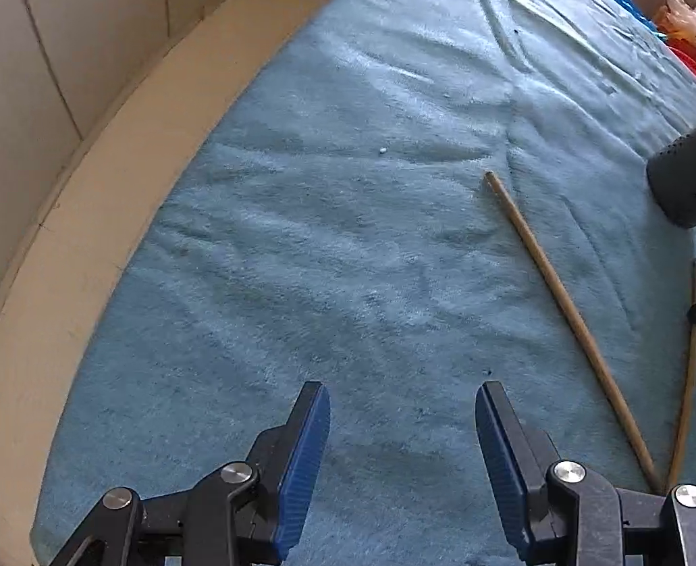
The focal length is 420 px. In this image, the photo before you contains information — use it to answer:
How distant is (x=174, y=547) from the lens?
68 millimetres

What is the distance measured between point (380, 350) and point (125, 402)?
0.112 m

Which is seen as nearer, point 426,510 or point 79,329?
point 426,510

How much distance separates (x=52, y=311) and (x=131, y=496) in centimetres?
96.3

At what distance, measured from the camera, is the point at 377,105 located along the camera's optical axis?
0.216 m

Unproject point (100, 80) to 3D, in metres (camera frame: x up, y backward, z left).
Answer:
(0.477, -0.781, 0.613)

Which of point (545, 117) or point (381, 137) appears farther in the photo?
point (545, 117)

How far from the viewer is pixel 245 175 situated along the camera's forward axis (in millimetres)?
186

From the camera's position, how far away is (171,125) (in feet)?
3.172

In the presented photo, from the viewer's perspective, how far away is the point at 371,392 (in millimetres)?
173

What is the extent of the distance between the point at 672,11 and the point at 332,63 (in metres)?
1.267

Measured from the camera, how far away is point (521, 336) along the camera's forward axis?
20.0cm

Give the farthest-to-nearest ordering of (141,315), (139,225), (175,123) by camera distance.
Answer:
1. (175,123)
2. (139,225)
3. (141,315)

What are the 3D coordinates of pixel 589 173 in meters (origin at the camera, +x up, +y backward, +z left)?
(0.079, -0.251, -0.168)

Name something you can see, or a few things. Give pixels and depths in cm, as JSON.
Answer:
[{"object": "longer chopstick", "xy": [569, 306], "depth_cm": 20.8}, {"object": "blue cloth", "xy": [339, 240], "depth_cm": 18.9}]

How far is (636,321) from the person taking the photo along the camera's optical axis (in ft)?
0.742

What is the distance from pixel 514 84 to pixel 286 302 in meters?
0.222

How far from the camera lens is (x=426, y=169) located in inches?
8.38
